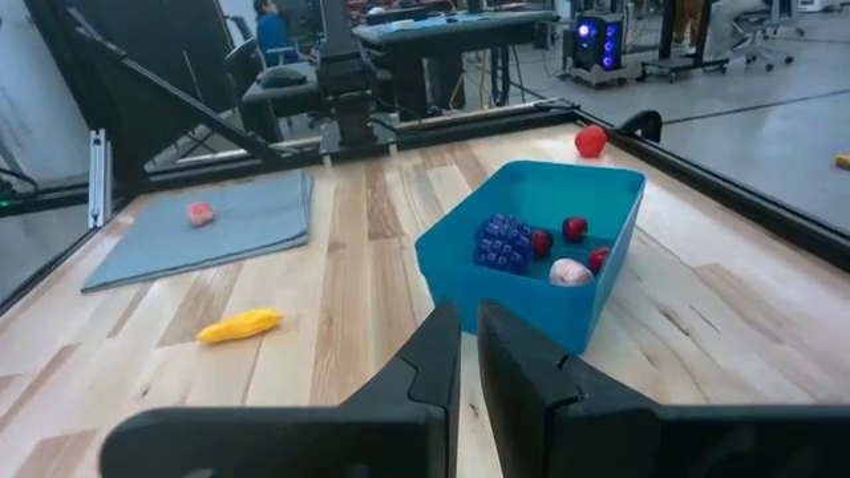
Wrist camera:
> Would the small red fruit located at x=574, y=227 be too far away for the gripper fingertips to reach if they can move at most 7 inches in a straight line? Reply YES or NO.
YES
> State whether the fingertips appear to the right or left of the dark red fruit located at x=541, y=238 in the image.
left
